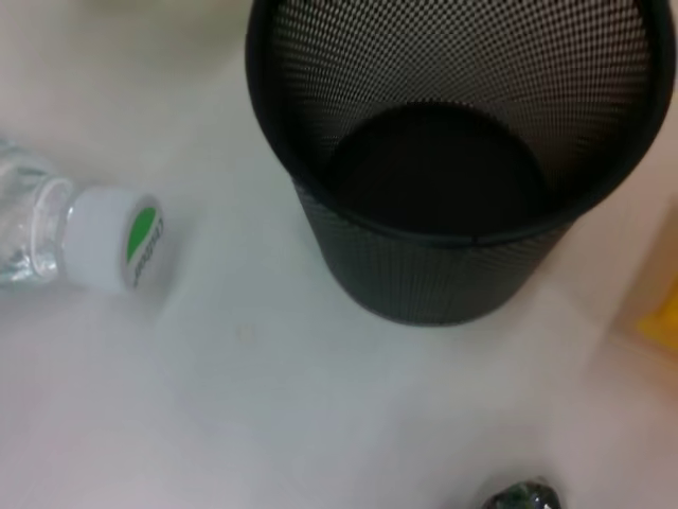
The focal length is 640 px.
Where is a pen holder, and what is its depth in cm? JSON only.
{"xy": [457, 158], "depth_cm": 22.4}
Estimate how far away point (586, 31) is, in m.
0.15
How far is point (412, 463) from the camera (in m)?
0.20
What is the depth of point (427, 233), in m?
0.12
